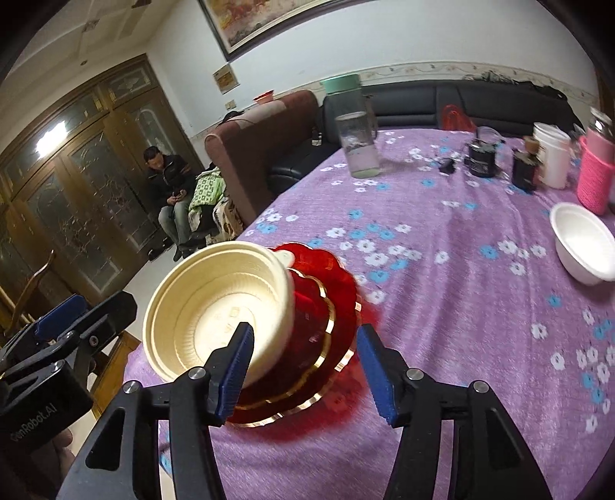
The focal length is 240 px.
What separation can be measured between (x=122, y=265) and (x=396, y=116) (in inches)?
125.47

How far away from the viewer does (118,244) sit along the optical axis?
7.331 ft

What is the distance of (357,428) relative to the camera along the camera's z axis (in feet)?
0.497

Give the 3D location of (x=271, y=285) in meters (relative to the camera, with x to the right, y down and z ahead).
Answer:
(-0.029, 0.018, 0.208)

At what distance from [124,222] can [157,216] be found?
0.477 metres

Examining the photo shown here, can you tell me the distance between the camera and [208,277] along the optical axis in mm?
235

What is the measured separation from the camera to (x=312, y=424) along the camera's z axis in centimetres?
16.5

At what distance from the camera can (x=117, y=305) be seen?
0.094m

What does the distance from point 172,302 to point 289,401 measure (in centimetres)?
15.0

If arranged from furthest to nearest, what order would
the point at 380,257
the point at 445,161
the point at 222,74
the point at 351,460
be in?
the point at 222,74
the point at 445,161
the point at 380,257
the point at 351,460

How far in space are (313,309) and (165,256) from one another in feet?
9.026

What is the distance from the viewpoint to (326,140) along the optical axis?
4.898 feet

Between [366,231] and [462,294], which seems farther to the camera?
[366,231]

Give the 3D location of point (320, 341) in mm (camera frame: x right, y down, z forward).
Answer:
(13, 62, 184)

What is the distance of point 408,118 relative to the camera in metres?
1.133

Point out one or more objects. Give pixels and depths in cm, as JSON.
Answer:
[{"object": "red plates", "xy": [327, 307], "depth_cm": 20.5}, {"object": "bowl", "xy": [215, 307], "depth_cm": 23.6}]

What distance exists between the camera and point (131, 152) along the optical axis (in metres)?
2.107
